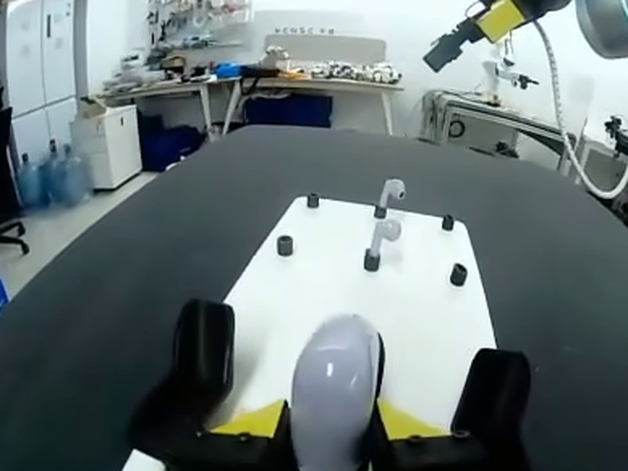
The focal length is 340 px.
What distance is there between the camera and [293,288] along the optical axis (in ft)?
0.677

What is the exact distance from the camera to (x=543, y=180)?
0.502 meters

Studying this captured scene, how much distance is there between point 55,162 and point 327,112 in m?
2.210

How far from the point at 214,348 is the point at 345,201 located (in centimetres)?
24.0

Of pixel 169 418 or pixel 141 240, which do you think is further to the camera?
pixel 141 240

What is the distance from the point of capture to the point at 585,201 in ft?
1.462

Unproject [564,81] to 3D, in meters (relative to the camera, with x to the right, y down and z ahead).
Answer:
(2.202, -1.488, 2.255)

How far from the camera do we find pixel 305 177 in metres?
0.400

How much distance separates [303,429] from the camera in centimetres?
8.3

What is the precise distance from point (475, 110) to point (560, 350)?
87.69 inches

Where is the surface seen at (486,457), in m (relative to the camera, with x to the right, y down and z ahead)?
(0.040, 0.051, 0.059)

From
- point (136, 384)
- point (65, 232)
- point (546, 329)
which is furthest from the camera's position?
point (65, 232)

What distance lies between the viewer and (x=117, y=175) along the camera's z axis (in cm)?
234.7

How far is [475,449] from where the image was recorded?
6.4cm

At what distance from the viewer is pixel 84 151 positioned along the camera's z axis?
2.182 meters

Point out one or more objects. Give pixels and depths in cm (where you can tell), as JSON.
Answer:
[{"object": "earbud case", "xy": [337, 361]}, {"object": "white board", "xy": [353, 274], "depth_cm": 22.2}]

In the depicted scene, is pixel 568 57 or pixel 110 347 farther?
pixel 568 57

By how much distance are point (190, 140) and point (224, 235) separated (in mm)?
2723
